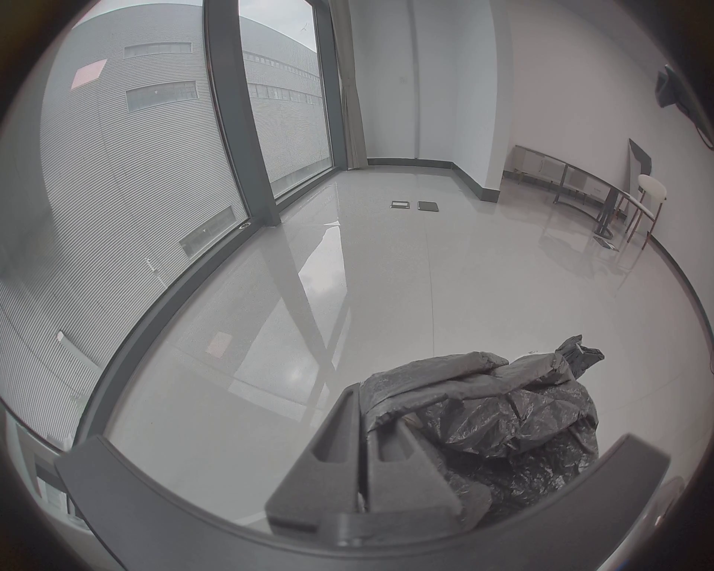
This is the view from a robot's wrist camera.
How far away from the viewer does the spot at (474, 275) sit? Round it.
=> 62 cm
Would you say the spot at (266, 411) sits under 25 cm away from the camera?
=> no
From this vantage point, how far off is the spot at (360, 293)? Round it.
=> 60 cm
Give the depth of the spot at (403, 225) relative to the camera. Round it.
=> 91 cm
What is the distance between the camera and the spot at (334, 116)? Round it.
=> 170 cm
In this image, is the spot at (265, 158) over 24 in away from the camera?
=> yes
